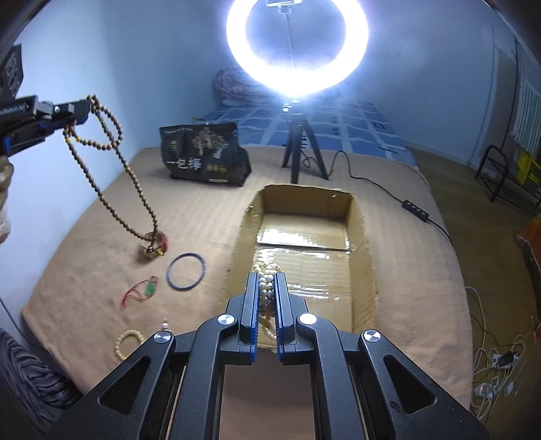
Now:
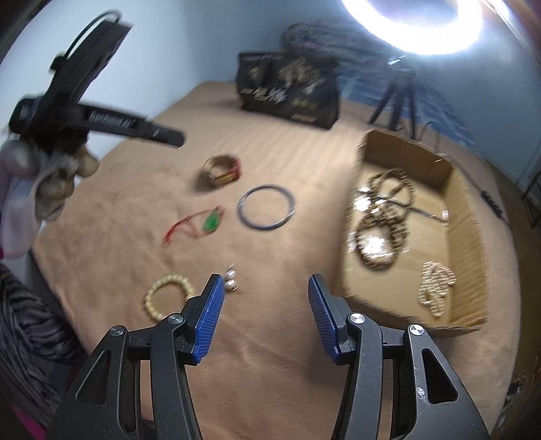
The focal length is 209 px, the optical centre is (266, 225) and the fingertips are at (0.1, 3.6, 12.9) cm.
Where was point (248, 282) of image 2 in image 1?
[177, 329]
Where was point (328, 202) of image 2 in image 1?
[231, 259]
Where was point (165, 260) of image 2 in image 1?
[124, 320]
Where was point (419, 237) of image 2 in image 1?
[317, 273]
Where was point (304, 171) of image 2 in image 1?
[215, 234]
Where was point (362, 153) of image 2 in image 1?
[255, 210]
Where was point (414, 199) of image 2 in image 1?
[315, 237]
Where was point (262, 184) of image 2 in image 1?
[183, 253]
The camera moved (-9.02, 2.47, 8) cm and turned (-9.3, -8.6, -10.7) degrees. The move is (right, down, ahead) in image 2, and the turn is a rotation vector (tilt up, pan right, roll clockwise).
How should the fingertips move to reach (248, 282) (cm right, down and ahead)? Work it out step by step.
Same point in image 1: (177, 329)
Lens distortion: too large to triangulate
Depth ~ 21.0 cm
Right of the camera ~ -1.9 cm
Down from the camera ~ 5.9 cm
From the fingertips = (right, down, depth) - fingertips = (-1.9, 5.9, 21.0) - (0.1, 3.6, 12.9) = (-2.0, 2.3, 8.1) cm
Between the fingers? no
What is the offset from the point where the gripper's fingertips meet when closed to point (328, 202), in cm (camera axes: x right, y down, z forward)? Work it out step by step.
Same point in image 1: (231, 259)
Lens distortion: small
With the camera's turn undone = (231, 259) rotated by (9.3, 8.6, 10.7) degrees = (260, 221)
Shift in x = 260 - 328 = -68 px
Pixels from centre = 260 - 266 = -6 px
Depth = (focal length * move right - pixels from centre * move ahead) / shift = (209 * (-9.02) - (-6) * 8) / (-68) = (-1885.18 - (-48)) / (-68) = -1837.18 / (-68) = 27.0 cm
Right of the camera ~ 8.4 cm
Down from the camera ~ -3.0 cm
From the fingertips = (right, down, depth) - fingertips = (8.4, -3.0, 27.0) - (0.1, 3.6, 12.9) = (8.3, -6.6, 14.1) cm
Between the fingers? no
